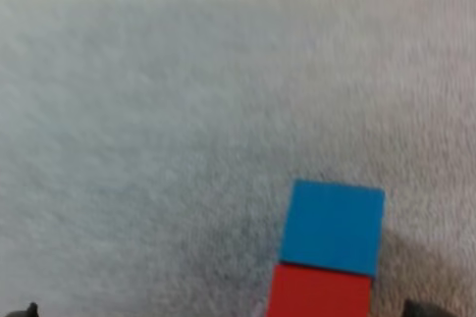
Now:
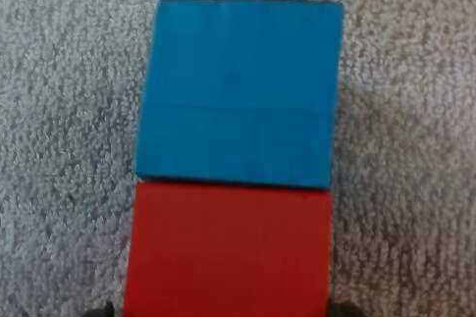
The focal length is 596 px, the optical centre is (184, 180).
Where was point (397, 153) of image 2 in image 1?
[412, 265]
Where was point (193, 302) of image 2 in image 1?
out of view
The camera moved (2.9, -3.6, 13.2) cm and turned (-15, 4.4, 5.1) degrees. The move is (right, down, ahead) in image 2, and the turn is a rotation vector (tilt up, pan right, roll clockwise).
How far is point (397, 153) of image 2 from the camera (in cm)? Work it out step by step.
In image 1: (412, 265)
Lens distortion: small
With the camera's turn undone = (412, 265) rotated by (15, -4.4, -5.1) degrees = (361, 90)
Parallax in y = 90 - 153 = -63 px
Pixels from centre = 90 - 180 = -90 px
Depth = (focal length × move down - pixels from centre × move ahead) / parallax = (596 × (-3.6) - (-90) × 13.2) / (-63) = (-2145.6 - (-1188)) / (-63) = -957.6 / (-63) = 15.2 cm
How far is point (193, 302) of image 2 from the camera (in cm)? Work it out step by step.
In image 1: out of view, so can't triangulate
Estimated depth ≈ 11.7 cm
